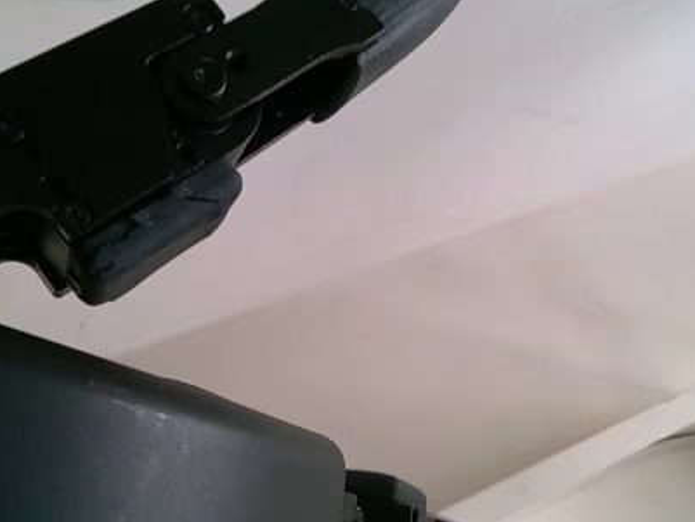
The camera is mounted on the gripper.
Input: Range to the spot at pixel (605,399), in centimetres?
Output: Around 75 centimetres
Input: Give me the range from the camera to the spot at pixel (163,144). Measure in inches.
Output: Around 3 inches
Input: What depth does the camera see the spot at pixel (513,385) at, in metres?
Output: Around 0.73 metres
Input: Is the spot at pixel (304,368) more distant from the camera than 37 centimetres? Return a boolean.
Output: True
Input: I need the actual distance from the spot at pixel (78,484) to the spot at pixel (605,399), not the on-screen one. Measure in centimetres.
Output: Around 76 centimetres
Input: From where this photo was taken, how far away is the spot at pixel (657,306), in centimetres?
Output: Around 81 centimetres
